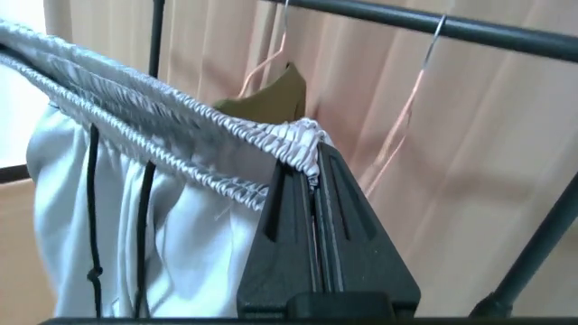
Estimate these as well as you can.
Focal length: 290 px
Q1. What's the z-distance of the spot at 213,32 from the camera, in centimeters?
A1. 69

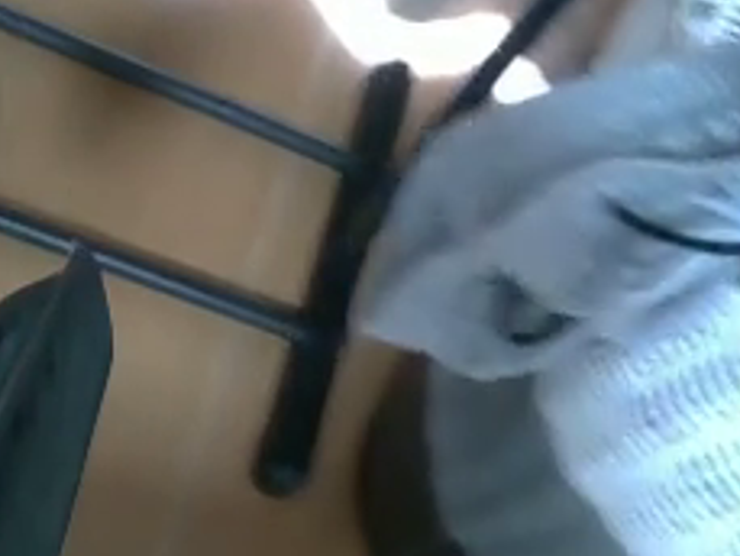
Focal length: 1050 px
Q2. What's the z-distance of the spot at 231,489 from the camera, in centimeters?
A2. 77

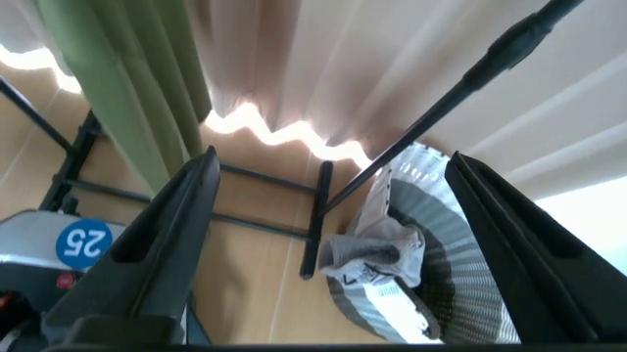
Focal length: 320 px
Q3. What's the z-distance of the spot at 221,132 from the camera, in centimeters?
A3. 104

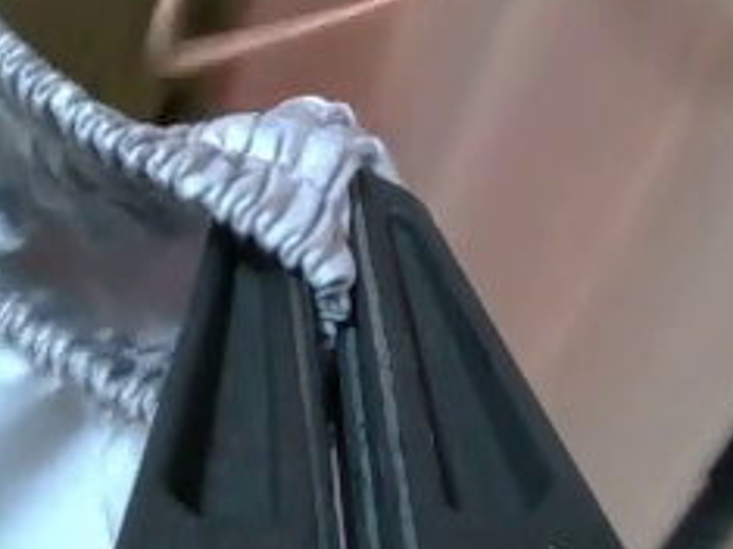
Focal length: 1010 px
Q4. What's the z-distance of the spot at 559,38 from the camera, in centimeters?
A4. 64

